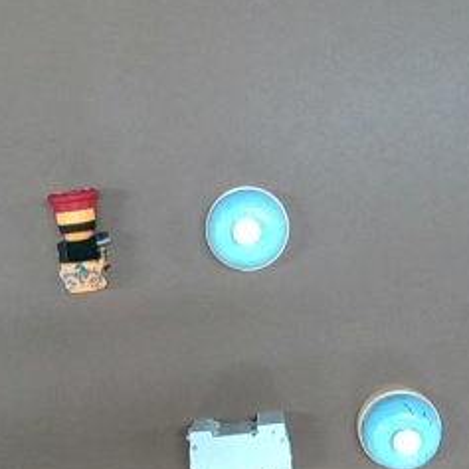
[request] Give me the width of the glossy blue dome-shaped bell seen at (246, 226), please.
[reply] Something like 0.060 metres.
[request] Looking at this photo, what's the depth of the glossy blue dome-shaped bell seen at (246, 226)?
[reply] Looks like 0.554 metres.
